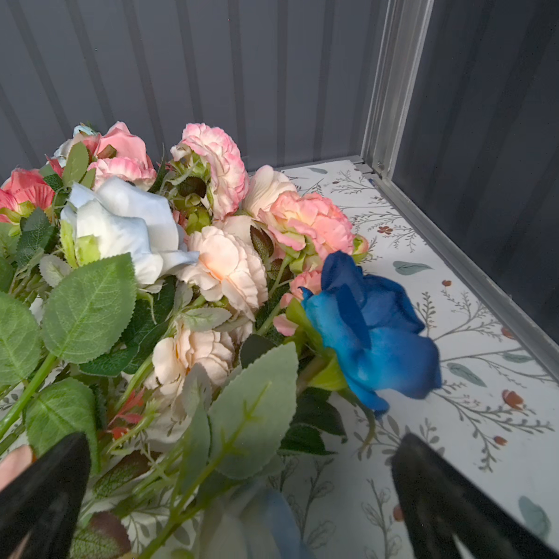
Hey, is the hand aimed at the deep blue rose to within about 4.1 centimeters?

No

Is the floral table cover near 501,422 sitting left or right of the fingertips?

Right

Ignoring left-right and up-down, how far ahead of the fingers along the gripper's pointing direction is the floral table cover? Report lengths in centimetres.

Approx. 7 centimeters

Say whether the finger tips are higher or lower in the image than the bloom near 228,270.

Lower

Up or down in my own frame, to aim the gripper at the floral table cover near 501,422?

Down

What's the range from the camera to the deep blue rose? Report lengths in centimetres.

Approx. 13 centimeters

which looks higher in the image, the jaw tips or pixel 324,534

The jaw tips

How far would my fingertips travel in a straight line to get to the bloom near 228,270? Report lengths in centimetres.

Approx. 11 centimeters

